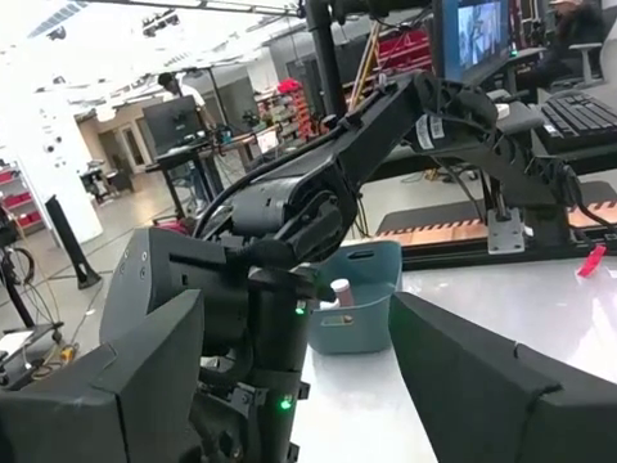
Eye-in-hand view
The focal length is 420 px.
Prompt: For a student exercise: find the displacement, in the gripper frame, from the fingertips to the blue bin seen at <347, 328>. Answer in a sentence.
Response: For the jaws to reach the blue bin, they need to travel 10.0 cm to the right, 23.9 cm down and 36.4 cm forward.

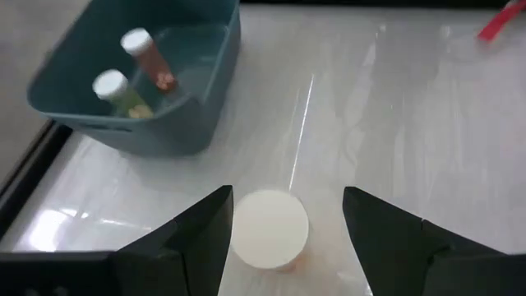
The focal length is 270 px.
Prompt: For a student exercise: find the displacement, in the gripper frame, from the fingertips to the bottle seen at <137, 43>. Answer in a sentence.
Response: For the jaws to reach the bottle seen at <137, 43>, they need to travel 12.6 cm to the left, 6.4 cm up and 16.0 cm forward.

